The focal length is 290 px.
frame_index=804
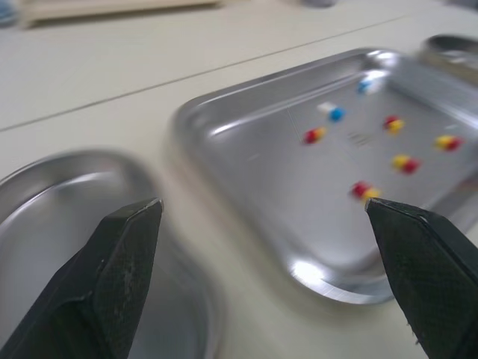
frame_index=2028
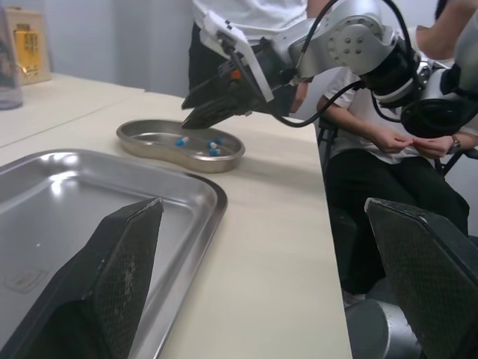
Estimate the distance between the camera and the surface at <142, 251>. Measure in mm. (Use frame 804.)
82
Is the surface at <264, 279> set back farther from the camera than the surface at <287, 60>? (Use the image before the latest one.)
No
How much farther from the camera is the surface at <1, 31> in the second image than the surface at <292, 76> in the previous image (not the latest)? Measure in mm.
123
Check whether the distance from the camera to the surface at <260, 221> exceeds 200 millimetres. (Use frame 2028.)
Yes
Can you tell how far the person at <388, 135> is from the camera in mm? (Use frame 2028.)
940
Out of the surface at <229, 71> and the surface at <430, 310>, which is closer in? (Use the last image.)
surface at <430, 310>
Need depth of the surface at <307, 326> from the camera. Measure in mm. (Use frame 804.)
154
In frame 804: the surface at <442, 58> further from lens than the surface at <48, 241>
Yes
